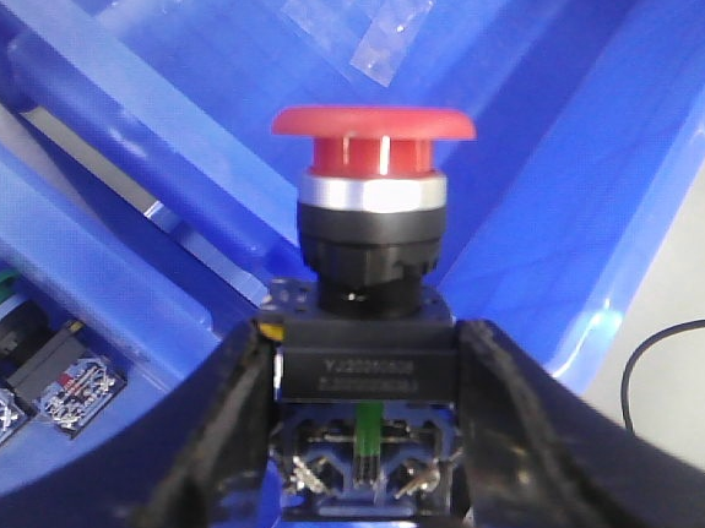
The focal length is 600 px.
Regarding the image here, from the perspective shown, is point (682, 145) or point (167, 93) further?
point (682, 145)

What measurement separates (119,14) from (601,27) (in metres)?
0.341

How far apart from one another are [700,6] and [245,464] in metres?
0.358

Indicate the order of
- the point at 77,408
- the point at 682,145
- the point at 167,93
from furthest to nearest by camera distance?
the point at 77,408 > the point at 682,145 > the point at 167,93

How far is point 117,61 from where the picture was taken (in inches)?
7.07

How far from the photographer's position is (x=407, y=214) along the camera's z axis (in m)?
0.105

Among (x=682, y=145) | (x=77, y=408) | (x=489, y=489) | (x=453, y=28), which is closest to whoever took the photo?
(x=489, y=489)

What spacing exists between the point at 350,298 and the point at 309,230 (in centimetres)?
1.4

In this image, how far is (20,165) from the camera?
17.2 centimetres

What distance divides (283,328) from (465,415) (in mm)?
36

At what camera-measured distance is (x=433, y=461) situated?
11.7 cm

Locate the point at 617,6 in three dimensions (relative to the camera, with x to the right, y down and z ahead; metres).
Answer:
(0.205, -0.199, 0.454)

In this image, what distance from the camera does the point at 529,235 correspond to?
0.303 m

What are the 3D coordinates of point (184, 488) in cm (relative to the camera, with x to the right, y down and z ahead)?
(-1.9, 2.5, 7.0)

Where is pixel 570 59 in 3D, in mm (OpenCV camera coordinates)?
(160, -150, 433)

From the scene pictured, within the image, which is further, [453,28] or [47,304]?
[453,28]

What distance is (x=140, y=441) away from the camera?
76 mm

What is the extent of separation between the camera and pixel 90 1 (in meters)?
0.337

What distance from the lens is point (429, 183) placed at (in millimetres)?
106

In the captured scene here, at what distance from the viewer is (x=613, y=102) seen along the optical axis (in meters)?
0.338

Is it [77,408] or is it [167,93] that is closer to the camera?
[167,93]

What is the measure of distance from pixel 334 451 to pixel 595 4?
450 mm

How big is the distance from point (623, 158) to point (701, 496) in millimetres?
236
